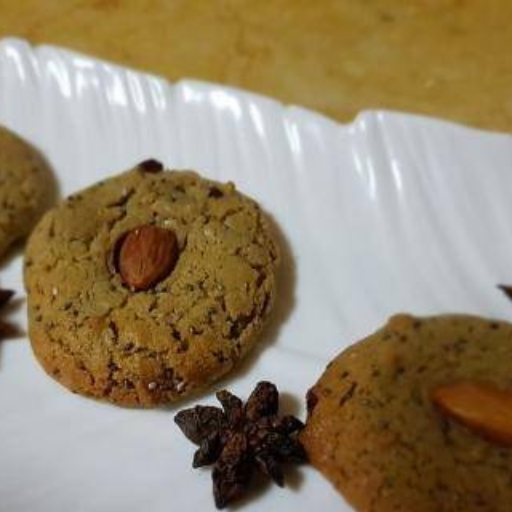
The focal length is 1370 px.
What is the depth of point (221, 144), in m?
0.30
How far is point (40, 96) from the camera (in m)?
0.31
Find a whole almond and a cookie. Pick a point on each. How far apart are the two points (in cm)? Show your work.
Whole almond: pixel (496, 413), depth ~ 23.5 cm
Cookie: pixel (162, 312), depth ~ 25.7 cm
Offset in the image plane ~ 6.0 cm
Depth offset = 25.7 - 23.5 = 2.2 cm
Total distance = sqrt(offset in the image plane**2 + depth offset**2) = sqrt(6.0**2 + 2.2**2) = 6.4 cm
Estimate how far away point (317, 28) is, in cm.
33.6
